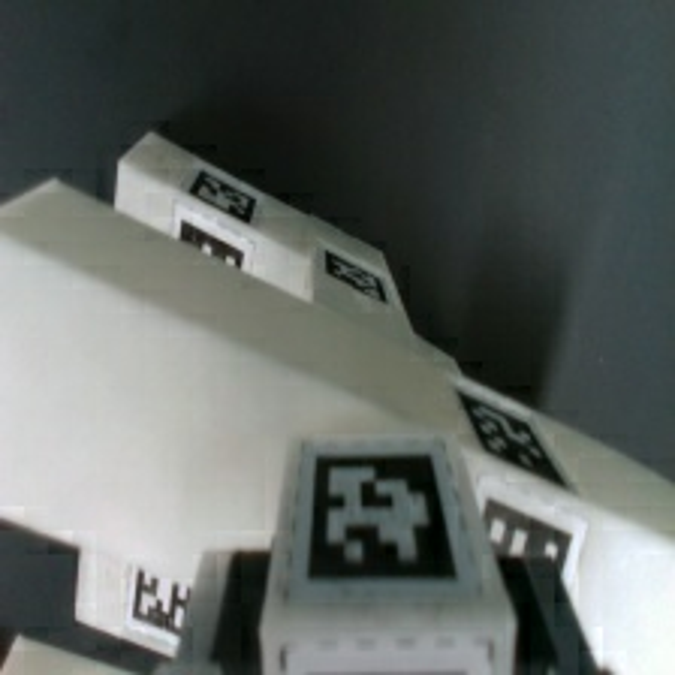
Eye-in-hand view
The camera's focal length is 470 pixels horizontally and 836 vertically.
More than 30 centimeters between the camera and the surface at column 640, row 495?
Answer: no
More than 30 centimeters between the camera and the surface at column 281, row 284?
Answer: no
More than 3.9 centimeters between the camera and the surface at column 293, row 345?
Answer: yes
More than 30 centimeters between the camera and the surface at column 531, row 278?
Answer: no
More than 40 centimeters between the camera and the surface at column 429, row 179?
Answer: no
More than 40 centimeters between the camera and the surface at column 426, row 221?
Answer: no
